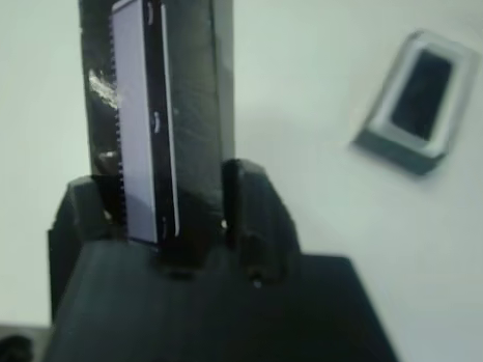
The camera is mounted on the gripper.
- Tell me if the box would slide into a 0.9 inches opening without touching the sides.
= no
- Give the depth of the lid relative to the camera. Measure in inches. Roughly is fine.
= 4
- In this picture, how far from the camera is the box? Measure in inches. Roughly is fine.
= 8
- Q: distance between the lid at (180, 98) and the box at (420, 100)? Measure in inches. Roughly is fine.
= 7
